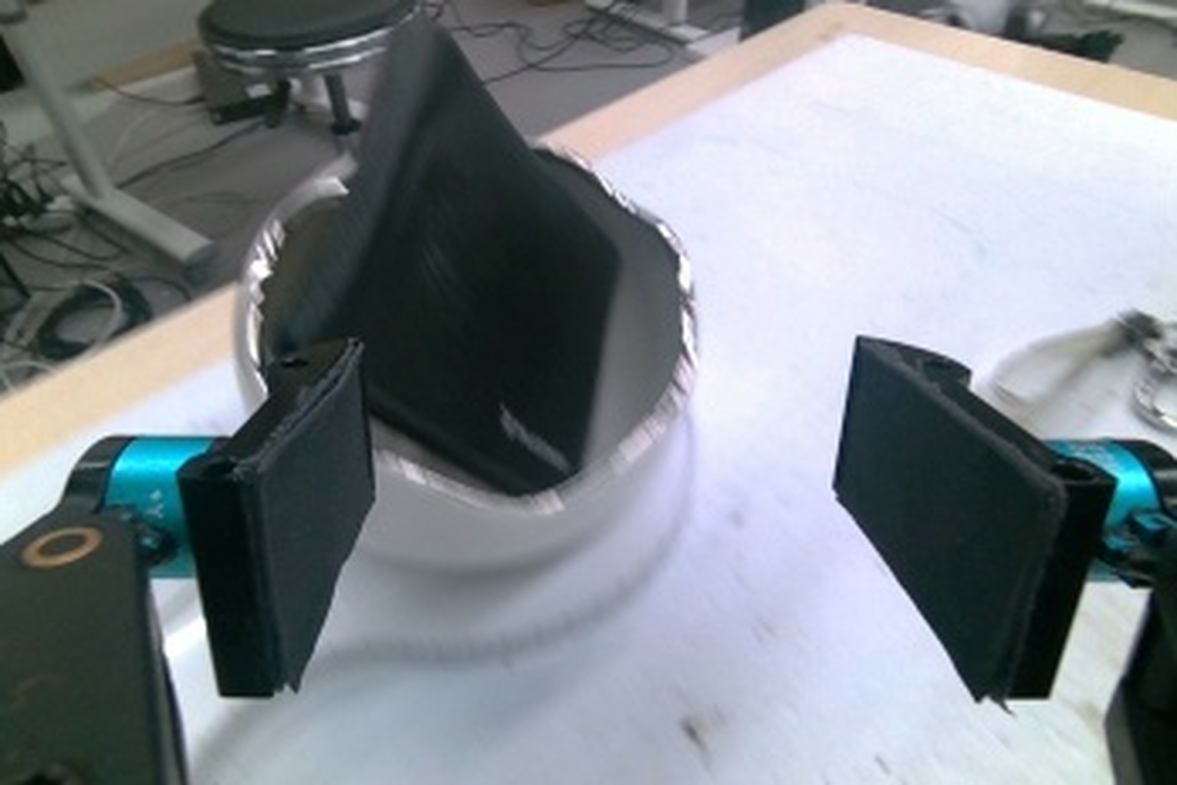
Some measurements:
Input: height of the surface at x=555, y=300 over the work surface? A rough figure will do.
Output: about 8 centimetres
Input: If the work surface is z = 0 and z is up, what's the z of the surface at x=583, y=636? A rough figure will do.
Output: about 0 centimetres
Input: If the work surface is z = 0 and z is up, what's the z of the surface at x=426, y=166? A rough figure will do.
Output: about 13 centimetres
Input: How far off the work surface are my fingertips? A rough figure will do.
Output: about 14 centimetres
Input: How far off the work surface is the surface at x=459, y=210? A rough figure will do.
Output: about 12 centimetres
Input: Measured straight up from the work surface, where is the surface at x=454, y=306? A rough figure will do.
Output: about 10 centimetres
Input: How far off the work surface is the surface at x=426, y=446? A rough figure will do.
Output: about 9 centimetres
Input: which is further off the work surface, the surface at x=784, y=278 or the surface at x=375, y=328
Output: the surface at x=375, y=328
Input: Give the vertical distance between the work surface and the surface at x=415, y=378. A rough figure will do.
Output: about 10 centimetres
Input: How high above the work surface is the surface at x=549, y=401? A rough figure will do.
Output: about 7 centimetres
